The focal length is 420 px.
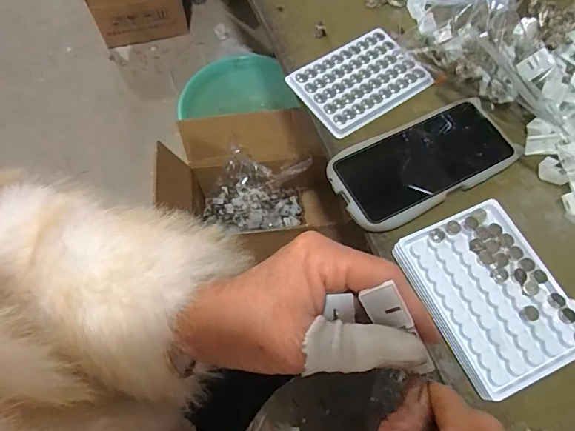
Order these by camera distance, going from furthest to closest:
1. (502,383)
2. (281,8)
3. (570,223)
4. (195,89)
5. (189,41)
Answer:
(189,41)
(195,89)
(281,8)
(570,223)
(502,383)

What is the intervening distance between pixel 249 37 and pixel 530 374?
1366mm

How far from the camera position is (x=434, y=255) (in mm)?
337

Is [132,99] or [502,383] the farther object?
[132,99]

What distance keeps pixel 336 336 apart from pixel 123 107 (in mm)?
1345

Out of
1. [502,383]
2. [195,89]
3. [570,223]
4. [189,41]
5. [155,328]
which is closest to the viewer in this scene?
[155,328]

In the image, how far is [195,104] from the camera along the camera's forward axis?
127.7 centimetres

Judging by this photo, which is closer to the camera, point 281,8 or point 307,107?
point 307,107

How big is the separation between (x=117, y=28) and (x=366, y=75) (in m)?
1.184

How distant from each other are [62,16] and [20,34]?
155 millimetres

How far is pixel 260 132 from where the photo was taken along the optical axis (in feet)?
3.119

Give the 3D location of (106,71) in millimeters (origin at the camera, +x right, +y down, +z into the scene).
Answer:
(-595, -473, 1382)

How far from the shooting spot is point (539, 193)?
0.390m

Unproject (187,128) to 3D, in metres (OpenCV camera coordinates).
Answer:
(-0.219, -0.192, 0.926)

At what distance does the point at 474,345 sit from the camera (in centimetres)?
30.7

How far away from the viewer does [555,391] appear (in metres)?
0.320

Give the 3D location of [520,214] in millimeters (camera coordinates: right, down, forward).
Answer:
(213, -1, 385)

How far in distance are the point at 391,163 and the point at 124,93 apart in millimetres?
1126

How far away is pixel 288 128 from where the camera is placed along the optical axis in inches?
37.19

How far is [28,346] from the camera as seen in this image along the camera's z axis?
7.92 inches

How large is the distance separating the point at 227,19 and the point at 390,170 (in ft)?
3.870

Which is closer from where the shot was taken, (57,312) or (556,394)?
(57,312)

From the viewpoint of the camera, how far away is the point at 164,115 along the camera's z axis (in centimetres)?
131.1
